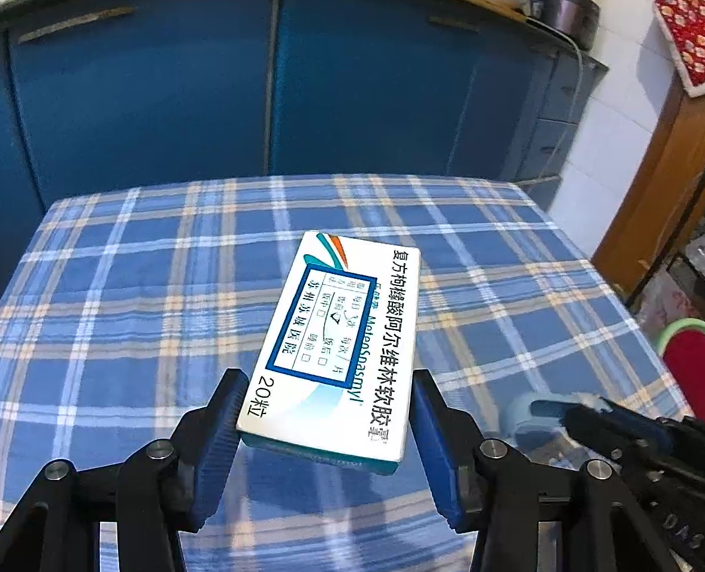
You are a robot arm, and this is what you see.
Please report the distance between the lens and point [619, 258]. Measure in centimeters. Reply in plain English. The estimated depth of point [619, 258] from the camera is 114.4 centimeters.
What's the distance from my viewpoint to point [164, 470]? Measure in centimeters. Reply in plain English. Measured from the camera, point [164, 470] is 6.6 centimeters away.
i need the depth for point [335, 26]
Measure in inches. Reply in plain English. Seen from the camera, point [335, 26] lies at a depth of 18.7 inches.
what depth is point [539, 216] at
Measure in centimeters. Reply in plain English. Along the camera's viewing axis, point [539, 216] is 39.8 centimeters out.
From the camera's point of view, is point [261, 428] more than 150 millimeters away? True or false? false
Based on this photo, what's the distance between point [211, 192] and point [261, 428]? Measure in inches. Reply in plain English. The distance from point [211, 192] to point [261, 428] is 11.5 inches.
